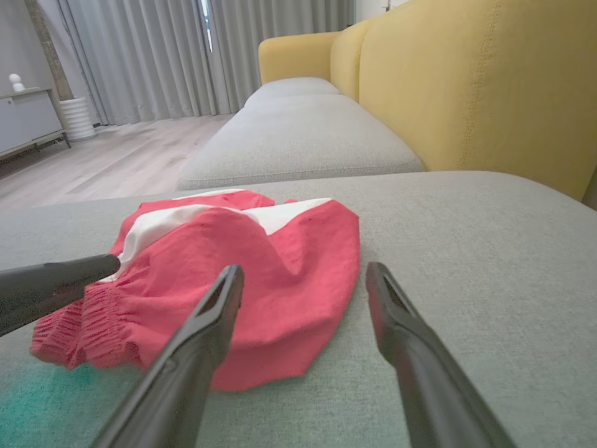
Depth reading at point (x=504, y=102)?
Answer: 21.2 inches
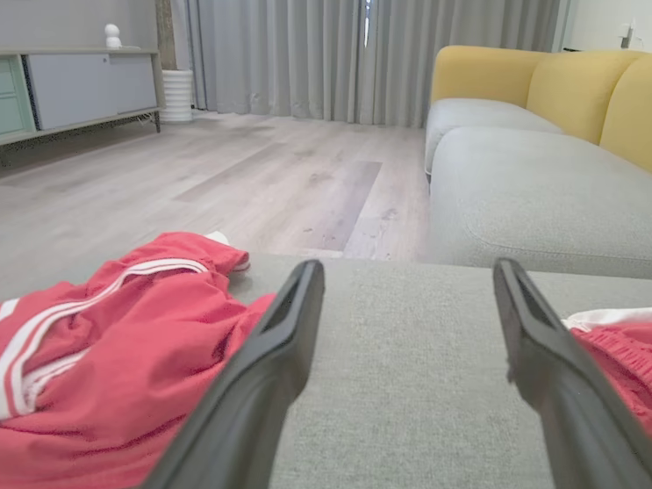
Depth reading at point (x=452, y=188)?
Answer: 35.2 inches
